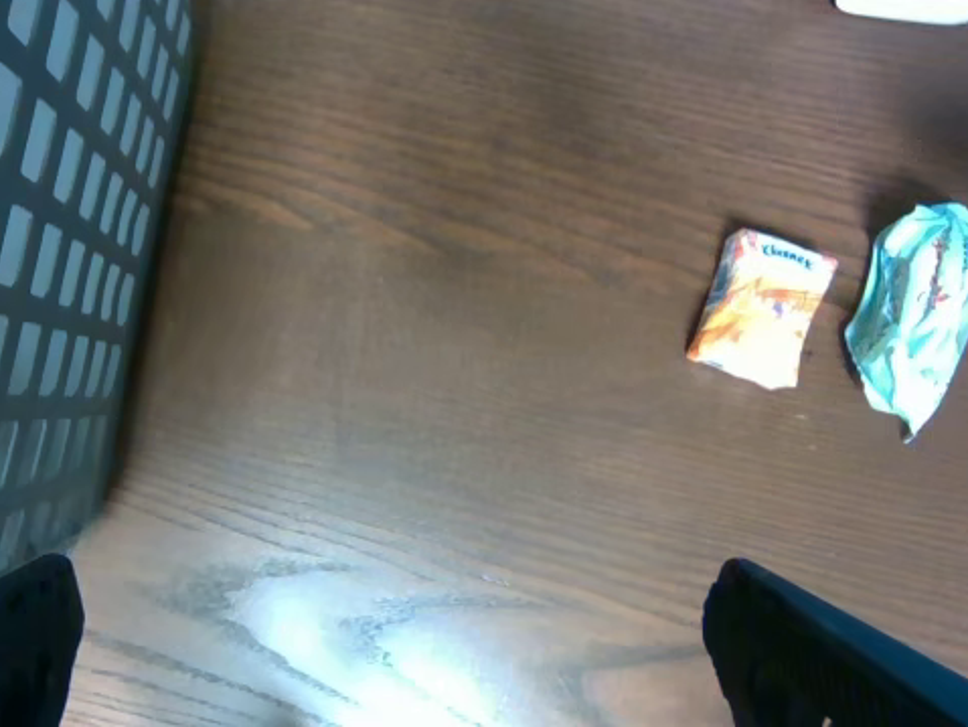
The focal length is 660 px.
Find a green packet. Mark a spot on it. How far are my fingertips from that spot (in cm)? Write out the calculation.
Where the fingertips would meet: pixel (380, 596), depth ~ 9.5 cm
Green packet: pixel (916, 318), depth ~ 33.0 cm
Ahead = object depth - fingertip depth = 33.0 - 9.5 = 23.5 cm
Right of the fingertips ~ 26.9 cm
Down from the fingertips ~ -5.6 cm
Distance = sqrt(ahead**2 + right**2 + down**2) = sqrt(23.5**2 + 26.9**2 + (-5.6)**2) = 36.2 cm
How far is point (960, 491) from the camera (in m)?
0.36
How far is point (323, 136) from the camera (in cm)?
38.7
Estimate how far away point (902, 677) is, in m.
0.06
